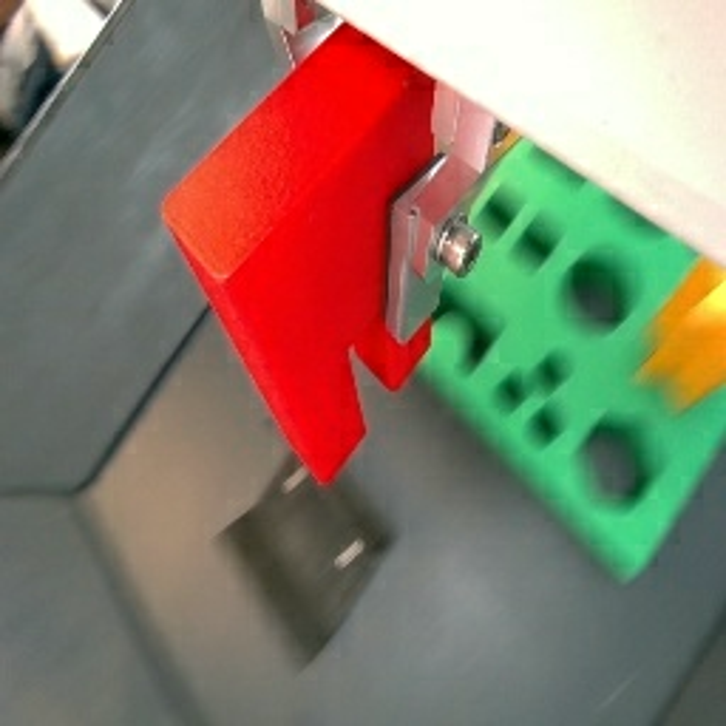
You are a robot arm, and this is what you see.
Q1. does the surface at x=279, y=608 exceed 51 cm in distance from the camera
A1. no

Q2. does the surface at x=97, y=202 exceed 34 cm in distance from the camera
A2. yes

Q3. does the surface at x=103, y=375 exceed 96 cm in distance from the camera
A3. no

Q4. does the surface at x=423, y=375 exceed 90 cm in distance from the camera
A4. no

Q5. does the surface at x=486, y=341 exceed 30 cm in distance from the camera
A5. yes

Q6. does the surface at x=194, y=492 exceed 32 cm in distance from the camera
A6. yes

